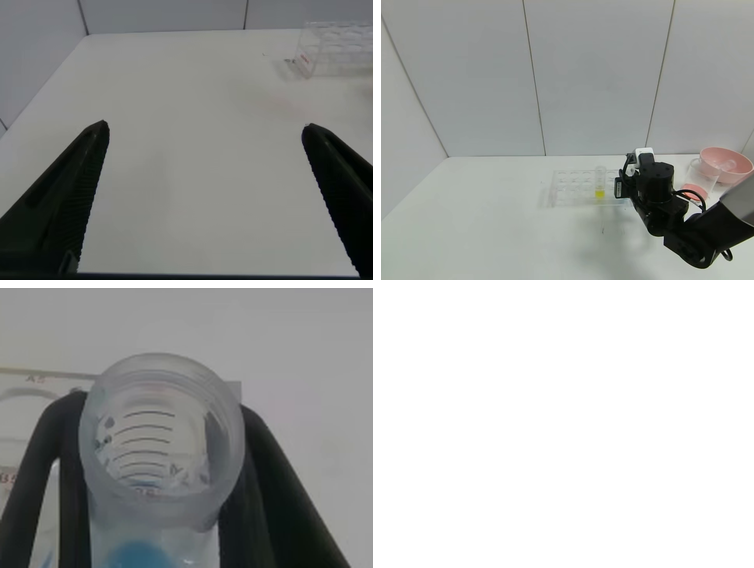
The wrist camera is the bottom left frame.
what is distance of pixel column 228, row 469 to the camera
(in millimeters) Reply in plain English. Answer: The estimated depth of pixel column 228, row 469 from the camera is 104 millimeters.
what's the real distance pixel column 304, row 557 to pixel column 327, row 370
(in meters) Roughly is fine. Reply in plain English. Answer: The actual distance between pixel column 304, row 557 and pixel column 327, row 370 is close to 0.20 meters.
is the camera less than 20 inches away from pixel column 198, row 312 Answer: Yes
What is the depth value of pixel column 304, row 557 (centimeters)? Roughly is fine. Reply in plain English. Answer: The depth of pixel column 304, row 557 is 9 centimeters.
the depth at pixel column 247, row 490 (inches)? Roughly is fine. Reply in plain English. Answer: In this image, the depth of pixel column 247, row 490 is roughly 4 inches.
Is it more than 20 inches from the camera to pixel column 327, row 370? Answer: No
